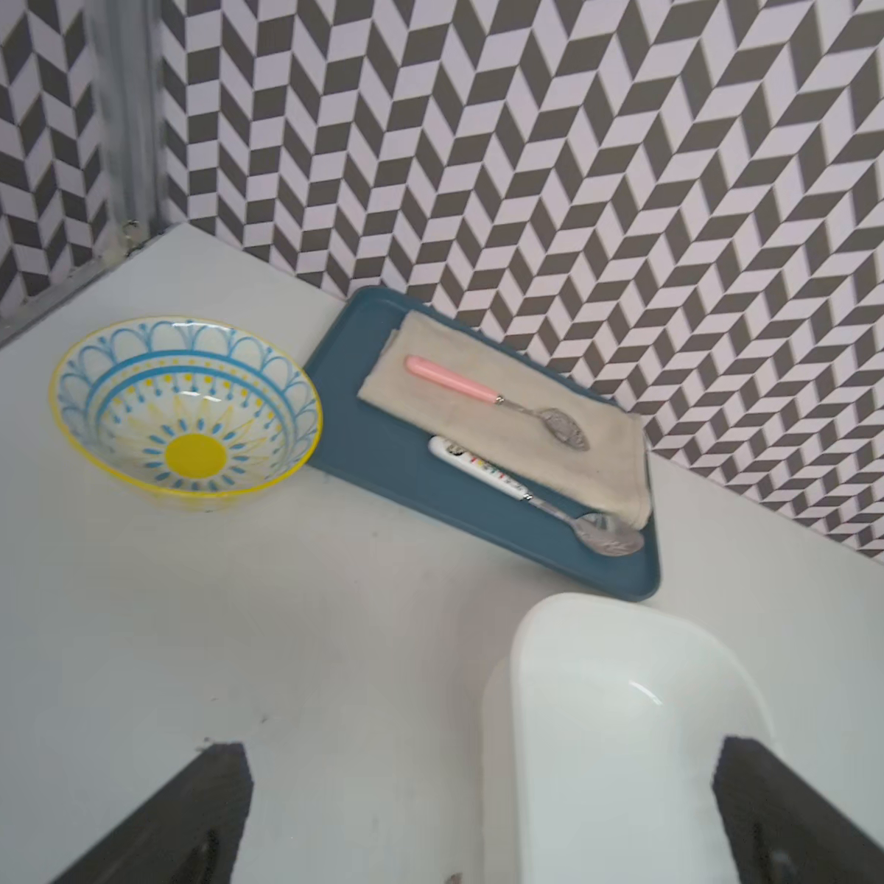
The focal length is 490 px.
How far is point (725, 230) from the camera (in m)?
0.400
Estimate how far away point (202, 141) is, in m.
0.416
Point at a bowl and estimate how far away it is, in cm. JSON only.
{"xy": [188, 407], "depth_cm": 31.4}
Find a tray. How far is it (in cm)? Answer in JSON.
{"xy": [374, 452], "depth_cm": 36.6}
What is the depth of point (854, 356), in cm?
45.2
